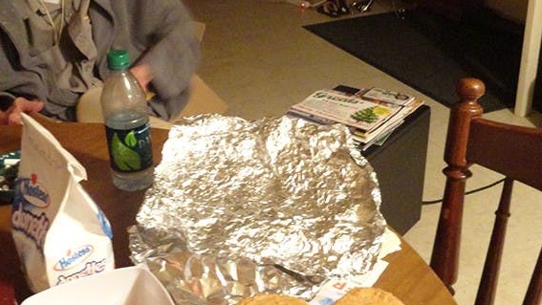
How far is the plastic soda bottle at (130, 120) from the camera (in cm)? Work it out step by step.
Endpoints: (115, 49), (137, 190)
True size ≈ 21.4 cm
Size in pixels = sqrt((137 - 115)^2 + (190 - 49)^2) = 143 px
Focal length ≈ 630 px
Depth = focal length * true size / size in pixels = 630 * 21.4 / 143 = 94.3 cm
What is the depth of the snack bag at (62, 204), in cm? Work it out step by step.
Endpoints: (25, 114), (74, 280)
True size ≈ 19.0 cm
Size in pixels = sqrt((74 - 25)^2 + (280 - 114)^2) = 173 px
Depth = focal length * true size / size in pixels = 630 * 19.0 / 173 = 69.2 cm
